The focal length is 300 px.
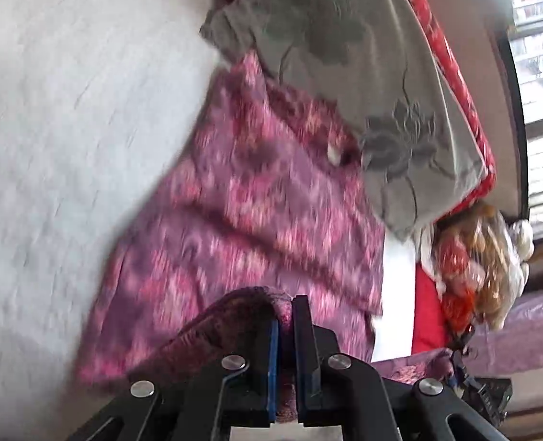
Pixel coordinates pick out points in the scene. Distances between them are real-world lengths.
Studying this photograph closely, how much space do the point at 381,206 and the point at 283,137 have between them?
0.345 metres

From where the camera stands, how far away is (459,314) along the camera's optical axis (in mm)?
977

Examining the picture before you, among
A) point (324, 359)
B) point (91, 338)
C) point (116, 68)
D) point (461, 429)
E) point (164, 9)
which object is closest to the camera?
point (461, 429)

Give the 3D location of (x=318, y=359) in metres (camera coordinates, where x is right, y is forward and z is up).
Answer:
(0.013, 0.077, -0.040)

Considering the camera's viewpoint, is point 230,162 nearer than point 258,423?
No

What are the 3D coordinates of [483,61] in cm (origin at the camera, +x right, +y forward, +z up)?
(60.9, 60.0, 47.4)

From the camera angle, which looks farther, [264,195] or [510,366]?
[510,366]

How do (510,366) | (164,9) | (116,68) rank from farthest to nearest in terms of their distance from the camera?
(510,366), (164,9), (116,68)

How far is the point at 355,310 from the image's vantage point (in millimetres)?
437

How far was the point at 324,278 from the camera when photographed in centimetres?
36.1

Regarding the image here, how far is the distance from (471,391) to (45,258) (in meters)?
0.474

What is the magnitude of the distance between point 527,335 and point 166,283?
202.0 cm

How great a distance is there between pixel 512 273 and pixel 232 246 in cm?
119.9

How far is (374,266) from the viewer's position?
482 mm

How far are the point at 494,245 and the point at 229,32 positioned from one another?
3.757 feet

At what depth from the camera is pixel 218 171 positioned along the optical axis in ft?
0.900

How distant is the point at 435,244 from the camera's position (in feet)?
3.279

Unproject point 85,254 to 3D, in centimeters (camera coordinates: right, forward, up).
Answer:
(-12.8, 17.3, -2.2)

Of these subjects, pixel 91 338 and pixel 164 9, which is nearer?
pixel 91 338

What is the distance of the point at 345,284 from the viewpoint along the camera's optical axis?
0.390 metres

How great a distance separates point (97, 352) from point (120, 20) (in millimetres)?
297

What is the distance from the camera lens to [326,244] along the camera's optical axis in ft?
1.158

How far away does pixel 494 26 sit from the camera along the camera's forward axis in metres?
0.493
